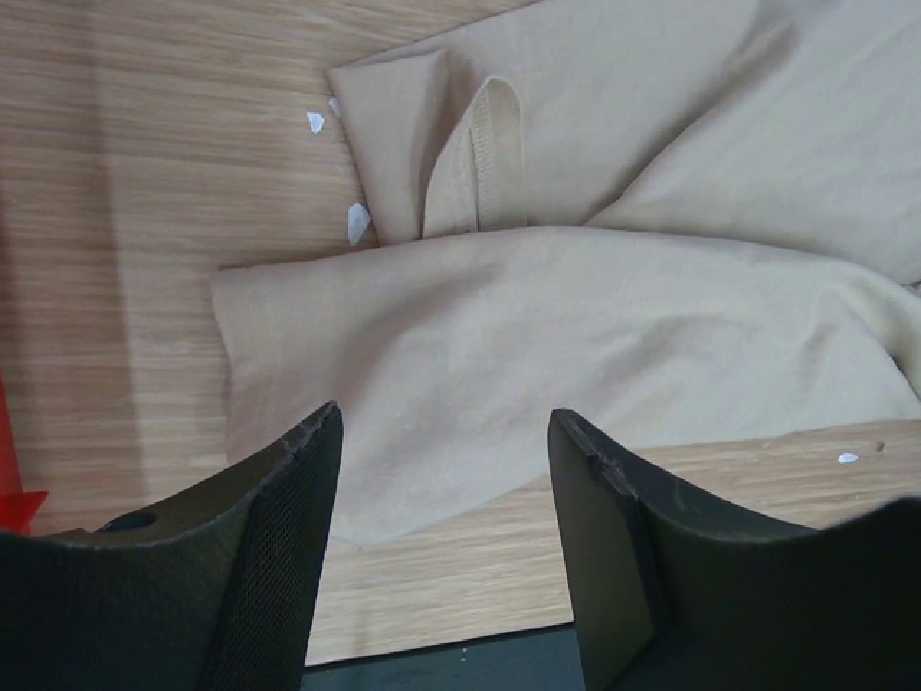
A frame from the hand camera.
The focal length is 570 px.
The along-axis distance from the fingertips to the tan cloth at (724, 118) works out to 17.3 cm.
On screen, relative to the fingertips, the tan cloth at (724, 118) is higher.
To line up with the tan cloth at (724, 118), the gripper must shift right.
